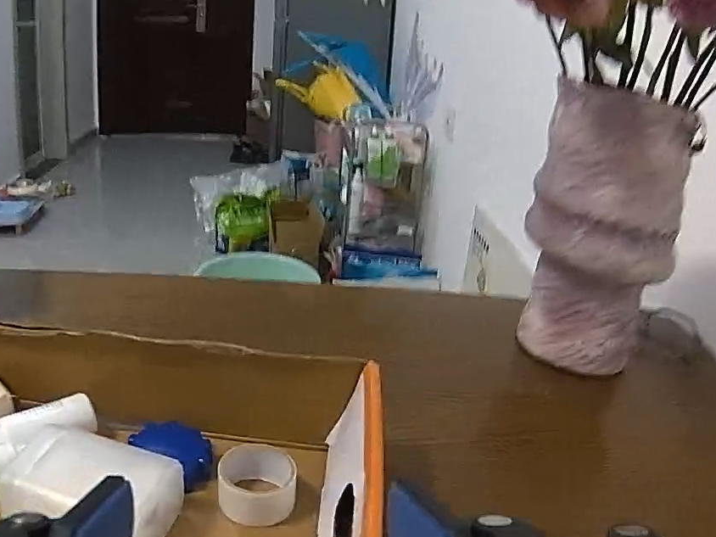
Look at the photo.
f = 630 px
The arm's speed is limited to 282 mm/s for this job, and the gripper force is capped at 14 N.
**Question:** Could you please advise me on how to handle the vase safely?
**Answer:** Hold it steadily around the body and keep it upright so the flowers don't tip it over.

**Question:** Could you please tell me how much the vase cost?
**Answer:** I can't tell its price from the photo.

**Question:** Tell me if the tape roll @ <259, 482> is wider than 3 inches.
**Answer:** no

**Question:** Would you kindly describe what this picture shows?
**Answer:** A brown table holds an open cardboard box with a tape roll, a blue object and white items inside, beside a pinkish vase of flowers, with a cluttered room and a dark door behind.

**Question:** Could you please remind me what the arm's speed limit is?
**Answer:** 282 mm/s.

